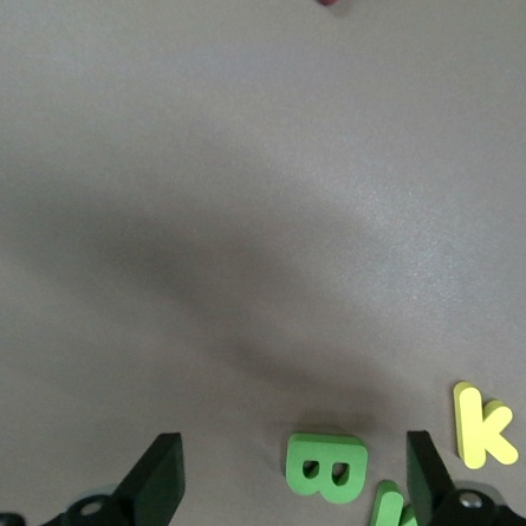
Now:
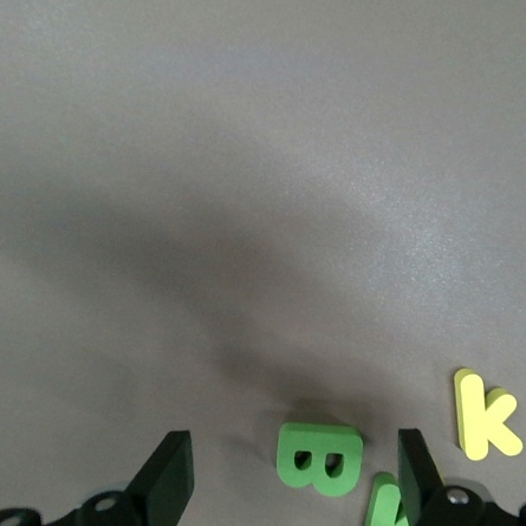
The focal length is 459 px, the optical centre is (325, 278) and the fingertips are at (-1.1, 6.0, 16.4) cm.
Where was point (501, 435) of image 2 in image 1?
[498, 445]
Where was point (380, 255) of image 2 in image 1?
[383, 275]
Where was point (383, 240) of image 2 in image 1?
[387, 261]
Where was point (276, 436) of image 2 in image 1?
[285, 446]
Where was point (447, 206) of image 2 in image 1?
[447, 229]
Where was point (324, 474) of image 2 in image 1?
[331, 482]
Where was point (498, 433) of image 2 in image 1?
[495, 443]
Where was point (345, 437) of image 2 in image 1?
[351, 448]
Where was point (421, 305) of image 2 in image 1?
[422, 322]
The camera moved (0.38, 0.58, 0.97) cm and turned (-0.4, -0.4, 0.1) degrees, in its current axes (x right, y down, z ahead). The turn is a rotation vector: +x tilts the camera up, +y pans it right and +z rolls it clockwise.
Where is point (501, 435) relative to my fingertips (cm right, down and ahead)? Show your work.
Same point in image 1: (498, 445)
Lens distortion: small
Without the rotation = (498, 445) rotated by (0.4, 0.4, -0.1) degrees = (502, 442)
Disparity in y = 442 - 435 = 7 px, too small to triangulate
Depth by eye ~ 16.9 cm
Right of the camera = (x - centre x) * depth / focal length = (501 - 325) * 16.9 / 459 = 6.5 cm
Down from the camera = (y - centre y) * depth / focal length = (435 - 278) * 16.9 / 459 = 5.8 cm
Offset = (right, down, depth) - fingertips = (6.5, 5.8, 16.9) - (-1.1, 6.0, 16.4) = (7.6, -0.2, 0.5) cm
Between the fingers? no
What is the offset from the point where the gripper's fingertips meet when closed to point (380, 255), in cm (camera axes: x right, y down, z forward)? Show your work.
Same point in image 1: (383, 275)
Lens distortion: small
Without the rotation = (383, 275) rotated by (0.4, 0.4, -0.1) degrees = (386, 272)
Disparity in y = 272 - 255 = 17 px
Pixels from centre = 272 - 278 = -6 px
Depth = (focal length * move down - pixels from centre * move ahead) / disparity = (459 * 0.58 - (-6) * 0.97) / 17 = (266.22 - (-5.82)) / 17 = 272.04 / 17 = 16.0 cm
Right of the camera = (x - centre x) * depth / focal length = (380 - 325) * 16.0 / 459 = 1.9 cm
Down from the camera = (y - centre y) * depth / focal length = (255 - 278) * 16.0 / 459 = -0.8 cm
Offset = (right, down, depth) - fingertips = (1.9, -0.8, 16.0) - (-1.1, 6.0, 16.4) = (3.0, -6.8, -0.4) cm
Between the fingers? no
